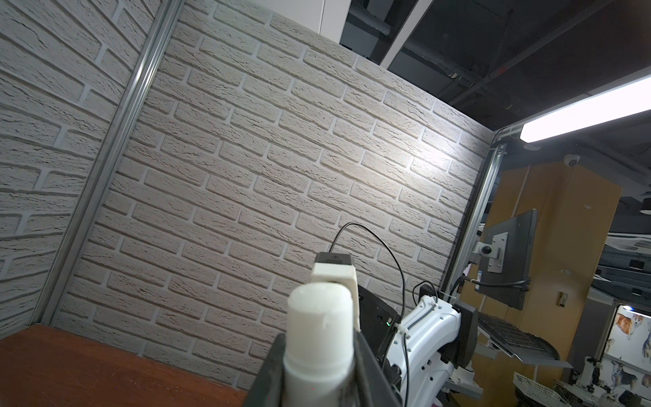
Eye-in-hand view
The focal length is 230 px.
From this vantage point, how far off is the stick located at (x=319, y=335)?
Its depth is about 7.1 cm.
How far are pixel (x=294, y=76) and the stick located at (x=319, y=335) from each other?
They're about 70.7 cm apart.
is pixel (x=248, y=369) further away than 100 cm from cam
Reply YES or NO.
NO.
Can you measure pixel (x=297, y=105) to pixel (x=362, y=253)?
It comes to 44.7 cm.
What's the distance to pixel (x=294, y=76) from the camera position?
I'd say 65.1 cm.
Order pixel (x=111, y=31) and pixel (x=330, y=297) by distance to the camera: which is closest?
That's pixel (x=330, y=297).
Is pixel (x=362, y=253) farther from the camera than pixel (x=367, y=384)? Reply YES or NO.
YES.
